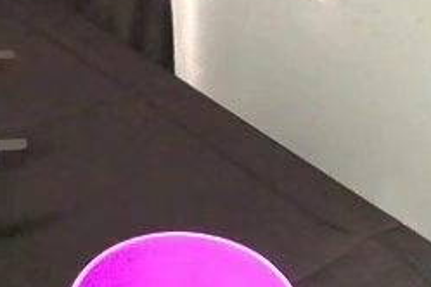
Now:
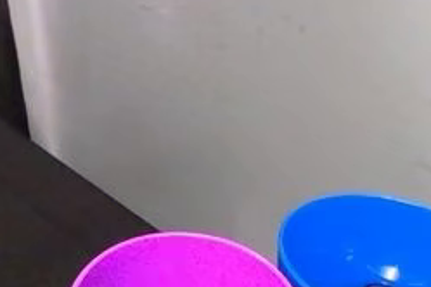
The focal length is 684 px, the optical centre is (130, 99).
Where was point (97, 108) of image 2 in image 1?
[243, 89]
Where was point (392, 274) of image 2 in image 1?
out of view
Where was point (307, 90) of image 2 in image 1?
out of view
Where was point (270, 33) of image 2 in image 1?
out of view
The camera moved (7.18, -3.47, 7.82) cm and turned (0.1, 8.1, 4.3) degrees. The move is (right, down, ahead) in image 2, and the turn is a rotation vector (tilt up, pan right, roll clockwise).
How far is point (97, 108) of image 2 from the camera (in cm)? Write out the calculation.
Match in image 1: (243, 89)
Lens distortion: small
Without the rotation = (243, 89) rotated by (-0.1, -8.1, -4.3) degrees = (144, 86)
Parallax in x = 144 - 97 = 47 px
Pixels from centre = 144 - 130 = 14 px
Depth = (focal length · move right - pixels from centre · move ahead) / parallax = (684 · 7.18 - 14 · 7.82) / 47 = (4911.12 - 109.48) / 47 = 4801.64 / 47 = 102.2 cm
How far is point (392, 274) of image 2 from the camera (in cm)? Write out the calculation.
Match in image 1: out of view, so can't triangulate
Estimated depth ≈ 25.5 cm
